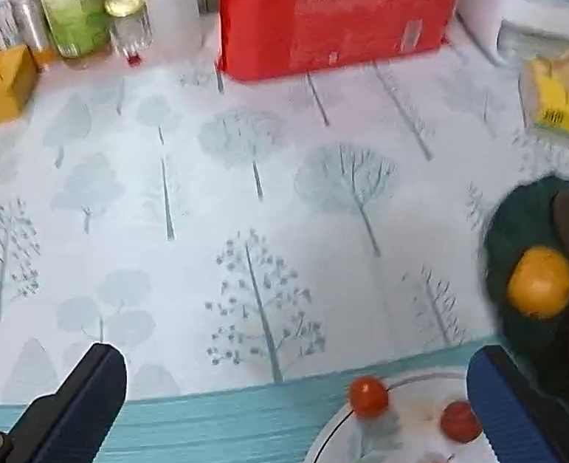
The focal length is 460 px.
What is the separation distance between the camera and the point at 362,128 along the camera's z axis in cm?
44.0

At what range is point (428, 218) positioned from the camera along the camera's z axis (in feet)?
1.241

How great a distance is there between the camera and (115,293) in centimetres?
33.6

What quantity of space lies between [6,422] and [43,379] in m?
0.047

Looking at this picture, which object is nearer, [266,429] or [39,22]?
[266,429]

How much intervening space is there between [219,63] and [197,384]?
36.3 centimetres

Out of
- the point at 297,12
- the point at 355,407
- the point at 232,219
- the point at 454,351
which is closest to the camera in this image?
the point at 355,407

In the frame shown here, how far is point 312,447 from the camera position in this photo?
0.273 meters

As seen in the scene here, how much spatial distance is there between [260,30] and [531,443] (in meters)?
0.420

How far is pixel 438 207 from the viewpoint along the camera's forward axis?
385mm

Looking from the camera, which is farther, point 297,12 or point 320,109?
point 320,109

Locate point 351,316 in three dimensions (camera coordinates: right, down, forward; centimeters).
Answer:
(4.9, 6.2, 32.7)

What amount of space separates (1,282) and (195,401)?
203mm

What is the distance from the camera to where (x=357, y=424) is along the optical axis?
281mm

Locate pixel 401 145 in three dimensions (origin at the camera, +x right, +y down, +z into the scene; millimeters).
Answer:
(115, -84, 428)

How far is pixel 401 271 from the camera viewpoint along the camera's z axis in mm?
349

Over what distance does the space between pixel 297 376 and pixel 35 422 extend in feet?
0.793

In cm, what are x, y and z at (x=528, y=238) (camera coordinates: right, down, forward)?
(21.1, 0.7, 35.4)

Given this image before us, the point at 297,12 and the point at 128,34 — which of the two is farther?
the point at 128,34

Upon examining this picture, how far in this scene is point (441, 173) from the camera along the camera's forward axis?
408 millimetres

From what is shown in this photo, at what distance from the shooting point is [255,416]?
28.5cm

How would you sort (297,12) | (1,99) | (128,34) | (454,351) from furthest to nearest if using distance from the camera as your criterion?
(128,34), (1,99), (297,12), (454,351)

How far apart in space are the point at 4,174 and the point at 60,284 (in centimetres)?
16.8
